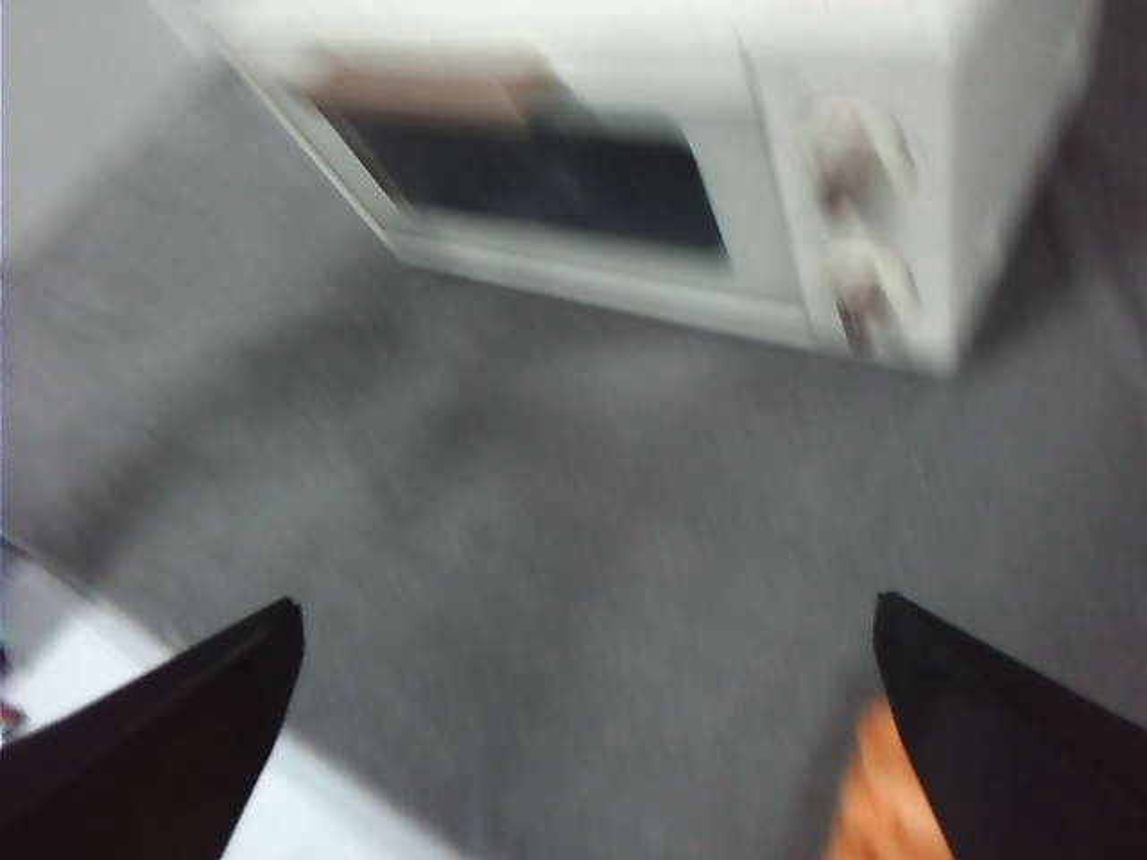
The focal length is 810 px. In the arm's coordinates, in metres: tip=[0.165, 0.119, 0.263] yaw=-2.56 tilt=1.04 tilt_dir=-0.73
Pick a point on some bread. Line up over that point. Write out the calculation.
Bread: pixel (888, 807)
Going straight down, the gripper lands at: (841, 852)
Gap right in the picture: about 0.021 m
Gap up in the picture: about 0.012 m
Picture right, in the arm's axes = (cos(yaw), sin(yaw)) = (cos(-2.56), sin(-2.56)) = (-0.836, -0.549)
Picture up, in the arm's axes = (-sin(yaw), cos(yaw)) = (0.549, -0.836)
Move = gap right * picture right + gap up * picture up = 0.021 * (-0.836, -0.549) + 0.012 * (0.549, -0.836) = (-0.011, -0.022) m
New position = tip + move = (0.165, 0.119) + (-0.011, -0.022) = (0.154, 0.097) m
Length of the move = sqrt((-0.011)^2 + (-0.022)^2) = 0.025 m
Lined up to begin with (within 0.02 m)? 0.025 >= 0.02, so no
